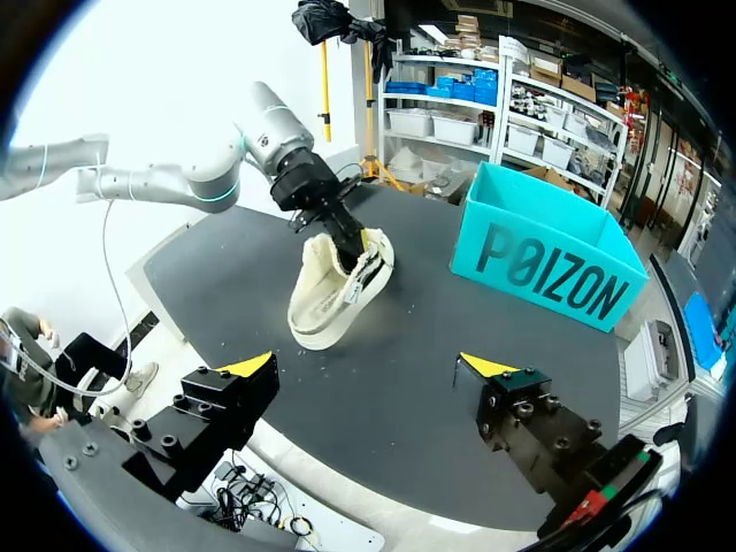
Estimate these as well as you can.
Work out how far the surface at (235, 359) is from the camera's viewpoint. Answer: 12.5 in.
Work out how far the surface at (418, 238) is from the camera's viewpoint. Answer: 21.2 in.
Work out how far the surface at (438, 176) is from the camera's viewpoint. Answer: 77.8 in.
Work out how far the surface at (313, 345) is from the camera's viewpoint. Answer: 12.7 in.
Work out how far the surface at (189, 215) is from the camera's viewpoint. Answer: 43.6 in.
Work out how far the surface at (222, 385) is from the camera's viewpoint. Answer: 2.5 in.
